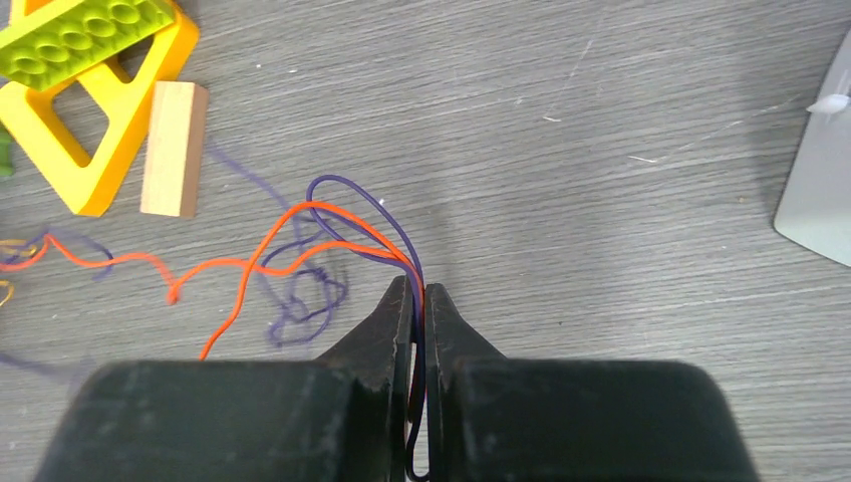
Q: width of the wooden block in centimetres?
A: about 2.9 cm
